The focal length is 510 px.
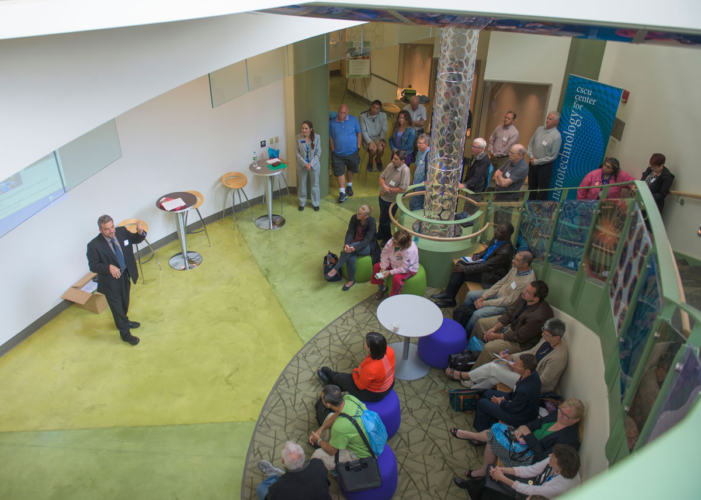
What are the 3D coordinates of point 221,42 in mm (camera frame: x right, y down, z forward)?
(-1168, -1881, 4590)

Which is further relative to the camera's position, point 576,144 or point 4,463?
point 576,144

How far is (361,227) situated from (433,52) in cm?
642

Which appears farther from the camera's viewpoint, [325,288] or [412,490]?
[325,288]

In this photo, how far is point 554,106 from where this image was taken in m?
9.71

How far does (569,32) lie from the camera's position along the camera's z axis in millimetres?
4633

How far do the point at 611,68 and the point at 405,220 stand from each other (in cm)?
482

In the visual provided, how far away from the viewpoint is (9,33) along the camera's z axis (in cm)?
259

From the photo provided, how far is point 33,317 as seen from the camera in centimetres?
644

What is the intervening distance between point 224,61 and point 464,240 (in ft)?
13.6

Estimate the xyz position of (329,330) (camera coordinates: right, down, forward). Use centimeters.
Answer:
(-27, 105, 661)

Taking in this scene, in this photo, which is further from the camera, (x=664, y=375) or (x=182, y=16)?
(x=182, y=16)

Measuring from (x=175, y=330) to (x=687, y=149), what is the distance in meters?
6.97

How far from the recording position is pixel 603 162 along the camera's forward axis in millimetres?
7984

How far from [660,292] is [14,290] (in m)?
6.68

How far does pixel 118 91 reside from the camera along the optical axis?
3.71 metres

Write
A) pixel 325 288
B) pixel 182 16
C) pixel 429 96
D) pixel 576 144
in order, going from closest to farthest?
pixel 182 16 < pixel 325 288 < pixel 576 144 < pixel 429 96

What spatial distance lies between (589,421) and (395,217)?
448cm

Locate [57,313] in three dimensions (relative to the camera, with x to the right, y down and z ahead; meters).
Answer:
(-3.93, 0.85, 6.79)

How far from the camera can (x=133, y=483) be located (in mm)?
4699

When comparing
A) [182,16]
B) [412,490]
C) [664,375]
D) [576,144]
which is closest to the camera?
[664,375]

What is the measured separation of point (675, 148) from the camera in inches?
267

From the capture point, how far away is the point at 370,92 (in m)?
15.6
